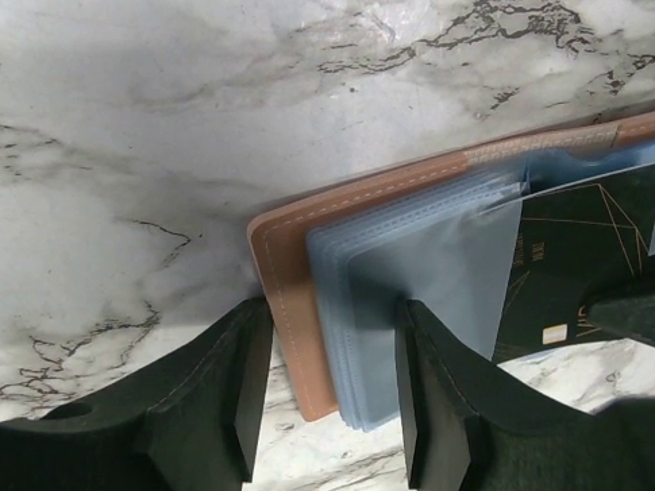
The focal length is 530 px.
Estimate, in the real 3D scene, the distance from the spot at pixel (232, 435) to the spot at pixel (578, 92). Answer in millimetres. 118
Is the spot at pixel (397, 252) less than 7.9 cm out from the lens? no
